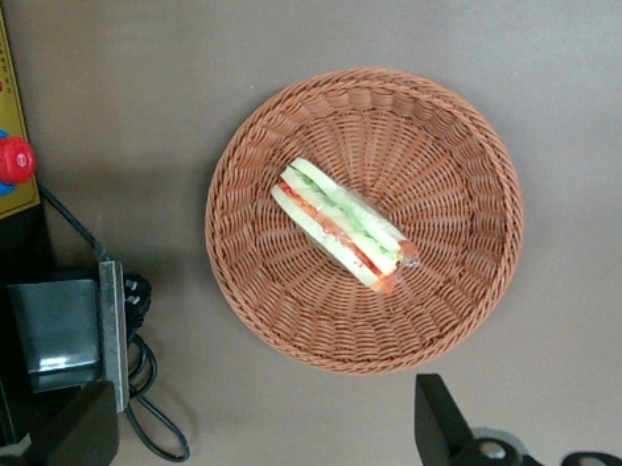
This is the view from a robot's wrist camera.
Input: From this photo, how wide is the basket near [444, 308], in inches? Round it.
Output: Approximately 11 in
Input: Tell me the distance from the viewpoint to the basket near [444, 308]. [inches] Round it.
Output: Approximately 20 in
